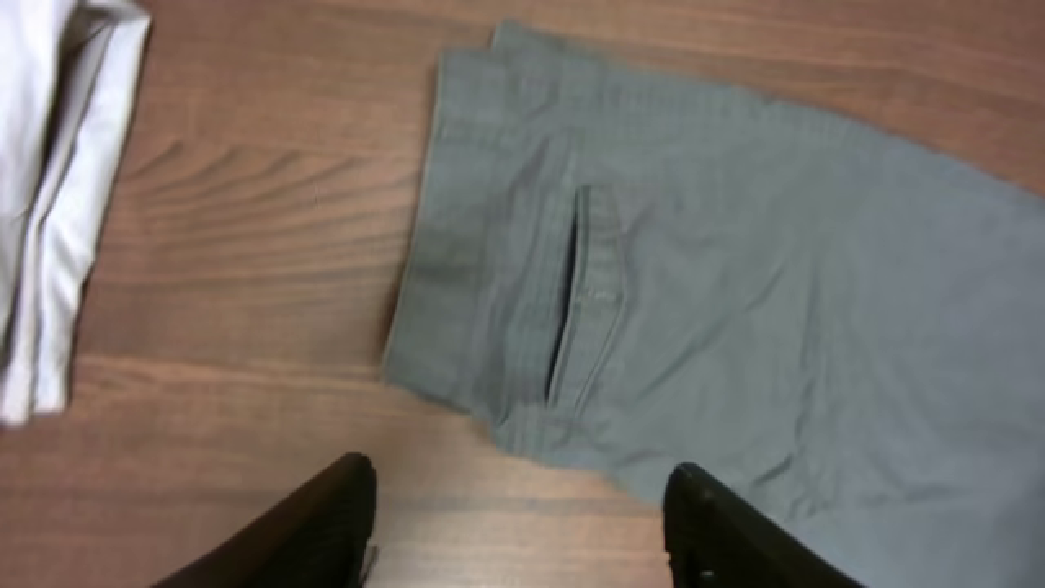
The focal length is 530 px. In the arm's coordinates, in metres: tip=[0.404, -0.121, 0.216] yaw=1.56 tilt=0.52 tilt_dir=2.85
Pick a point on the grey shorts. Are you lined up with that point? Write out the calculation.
Grey shorts: pixel (724, 285)
Going straight down, the gripper lands at: (467, 376)
Gap right in the picture ≈ 0.150 m
Gap up in the picture ≈ 0.051 m
Picture right, in the arm's axes = (cos(yaw), sin(yaw)) = (cos(1.56), sin(1.56)) = (0.011, 1.000)
Picture up, in the arm's axes = (-sin(yaw), cos(yaw)) = (-1.000, 0.011)
Move = gap right · picture right + gap up · picture up = 0.150 · (0.011, 1.000) + 0.051 · (-1.000, 0.011) = (-0.049, 0.151) m
New position = tip + move = (0.404, -0.121) + (-0.049, 0.151) = (0.355, 0.030) m
Length of the move = √((-0.049)² + 0.151²) = 0.159 m
Lined up (within 0.02 m)? 0.159 ≥ 0.02, so no
